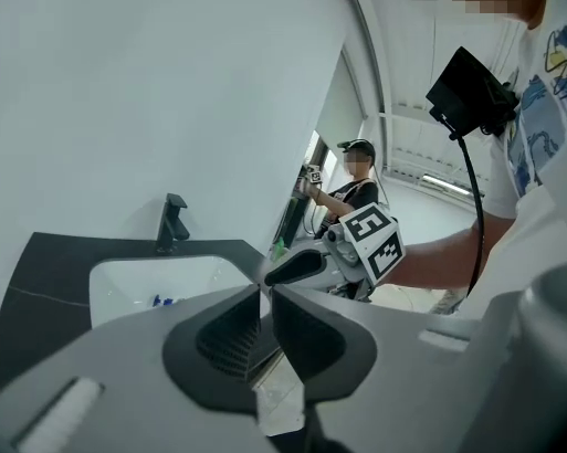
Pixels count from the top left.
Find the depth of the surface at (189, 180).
~49.2 cm.

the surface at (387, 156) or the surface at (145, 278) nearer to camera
The surface at (145, 278).

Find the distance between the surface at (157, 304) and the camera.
~40.4 cm.

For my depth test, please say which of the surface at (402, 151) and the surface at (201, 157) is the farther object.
The surface at (402, 151).

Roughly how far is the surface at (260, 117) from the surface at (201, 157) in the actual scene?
~29.7 cm.

